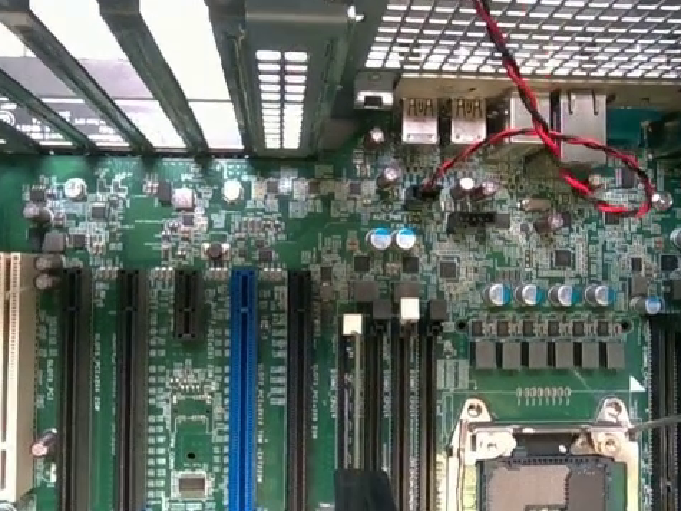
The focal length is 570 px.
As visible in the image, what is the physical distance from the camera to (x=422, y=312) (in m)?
0.217

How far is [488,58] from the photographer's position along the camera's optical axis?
0.178m

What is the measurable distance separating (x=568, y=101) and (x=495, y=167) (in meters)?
0.037

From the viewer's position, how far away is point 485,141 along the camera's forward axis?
0.179 meters

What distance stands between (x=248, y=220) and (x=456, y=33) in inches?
3.92

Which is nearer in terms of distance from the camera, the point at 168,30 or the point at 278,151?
the point at 168,30

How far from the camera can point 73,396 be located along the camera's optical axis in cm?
19.6

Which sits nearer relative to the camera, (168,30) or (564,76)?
(168,30)

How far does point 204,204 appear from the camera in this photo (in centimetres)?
21.4

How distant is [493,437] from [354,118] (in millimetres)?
132

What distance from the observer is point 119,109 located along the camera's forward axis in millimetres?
165

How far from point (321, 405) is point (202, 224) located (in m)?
0.082

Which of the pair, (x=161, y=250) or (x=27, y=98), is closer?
(x=27, y=98)

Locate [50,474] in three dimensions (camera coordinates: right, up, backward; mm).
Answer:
(-107, -81, -200)

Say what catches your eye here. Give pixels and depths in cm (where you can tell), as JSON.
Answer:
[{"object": "red-and-black wire", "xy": [548, 141]}, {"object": "green motherboard", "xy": [189, 214], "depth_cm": 21.3}]

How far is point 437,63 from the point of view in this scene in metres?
0.182

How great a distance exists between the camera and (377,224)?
22.1 cm

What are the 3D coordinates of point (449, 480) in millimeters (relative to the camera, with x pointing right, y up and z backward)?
(42, -86, -215)
